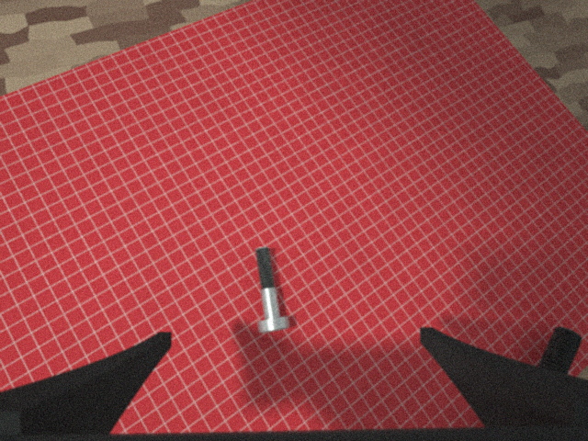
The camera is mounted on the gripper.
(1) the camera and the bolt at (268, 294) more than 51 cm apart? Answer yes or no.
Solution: no
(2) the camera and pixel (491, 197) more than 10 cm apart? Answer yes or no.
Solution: yes
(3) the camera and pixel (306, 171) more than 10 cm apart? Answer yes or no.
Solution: yes
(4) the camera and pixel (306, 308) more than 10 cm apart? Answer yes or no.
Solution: yes
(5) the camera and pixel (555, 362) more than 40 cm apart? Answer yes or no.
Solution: no
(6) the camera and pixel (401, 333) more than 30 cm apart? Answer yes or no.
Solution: no
